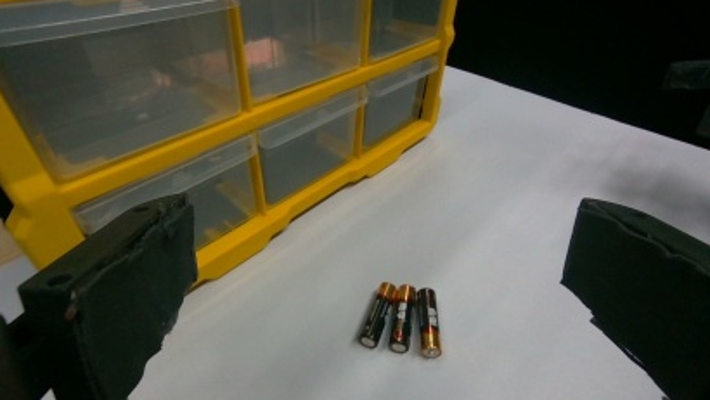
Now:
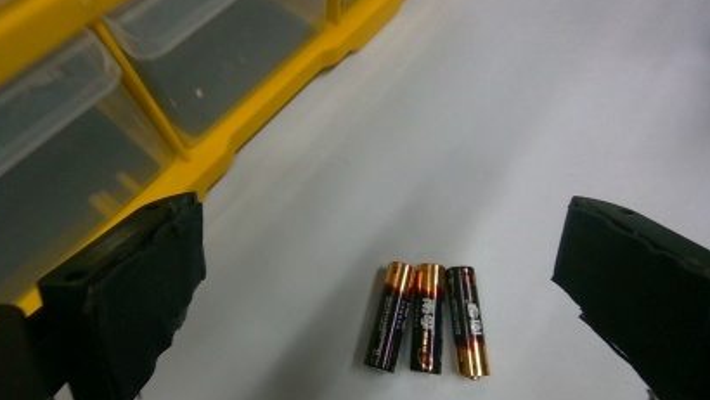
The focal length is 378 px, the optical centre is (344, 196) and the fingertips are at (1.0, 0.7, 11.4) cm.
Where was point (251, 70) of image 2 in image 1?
[307, 174]
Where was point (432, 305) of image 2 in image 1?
[404, 306]
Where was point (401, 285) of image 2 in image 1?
[387, 294]
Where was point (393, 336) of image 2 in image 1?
[378, 320]
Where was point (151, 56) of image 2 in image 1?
[269, 147]
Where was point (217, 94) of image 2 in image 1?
[287, 182]
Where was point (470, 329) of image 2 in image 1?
[428, 322]
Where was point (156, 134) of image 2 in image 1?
[253, 195]
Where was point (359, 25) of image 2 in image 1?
[372, 160]
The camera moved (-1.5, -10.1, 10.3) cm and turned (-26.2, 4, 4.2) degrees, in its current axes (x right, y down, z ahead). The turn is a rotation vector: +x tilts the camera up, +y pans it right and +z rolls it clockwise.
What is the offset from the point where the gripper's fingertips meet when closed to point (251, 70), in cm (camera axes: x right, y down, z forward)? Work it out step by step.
Match in image 1: (307, 174)
Lens distortion: small
With the camera's turn undone = (307, 174) rotated by (26.2, -4, -4.2) degrees = (263, -15)
Shift in y = -15 - 70 = -85 px
Pixels from centre = -15 - 196 = -211 px
Depth = (focal length · move down - pixels from centre · move ahead) / shift = (378 · (-10.1) - (-211) · 10.3) / (-85) = (-3817.8 - (-2173.3)) / (-85) = -1644.5 / (-85) = 19.3 cm
Right of the camera = (x - centre x) · depth / focal length = (251 - 344) · 19.3 / 378 = -4.7 cm
Down from the camera = (y - centre y) · depth / focal length = (70 - 196) · 19.3 / 378 = -6.4 cm
Offset = (right, down, depth) - fingertips = (-4.7, -6.4, 19.3) - (1.0, 0.7, 11.4) = (-5.7, -7.1, 7.9) cm
Is that point where the fingertips would close? no
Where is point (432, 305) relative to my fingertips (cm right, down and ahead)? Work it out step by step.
Match in image 1: (404, 306)
Lens distortion: small
With the camera's turn undone = (404, 306) rotated by (26.2, -4, -4.2) degrees = (377, 126)
Shift in y = 126 - 305 = -179 px
Pixels from centre = 126 - 196 = -70 px
Depth = (focal length · move down - pixels from centre · move ahead) / shift = (378 · (-10.1) - (-70) · 10.3) / (-179) = (-3817.8 - (-721)) / (-179) = -3096.8 / (-179) = 17.3 cm
Right of the camera = (x - centre x) · depth / focal length = (432 - 344) · 17.3 / 378 = 4.0 cm
Down from the camera = (y - centre y) · depth / focal length = (305 - 196) · 17.3 / 378 = 5.0 cm
Offset = (right, down, depth) - fingertips = (4.0, 5.0, 17.3) - (1.0, 0.7, 11.4) = (3.0, 4.3, 5.9) cm
Is that point where the fingertips would close? no
